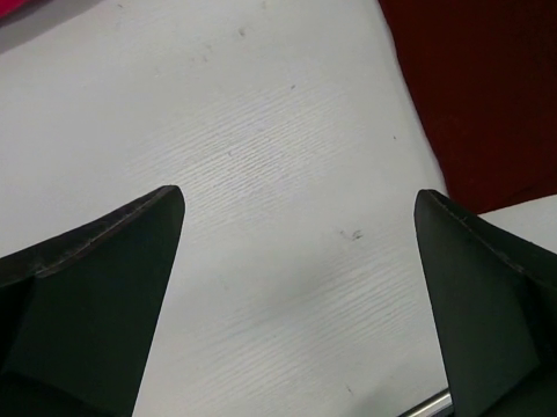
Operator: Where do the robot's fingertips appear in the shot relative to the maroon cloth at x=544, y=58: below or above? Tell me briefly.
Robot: The robot's fingertips appear below the maroon cloth at x=544, y=58 in the shot.
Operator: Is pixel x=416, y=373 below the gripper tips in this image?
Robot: Yes.
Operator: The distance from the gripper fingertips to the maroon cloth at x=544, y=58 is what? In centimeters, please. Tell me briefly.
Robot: About 33 cm straight-line.
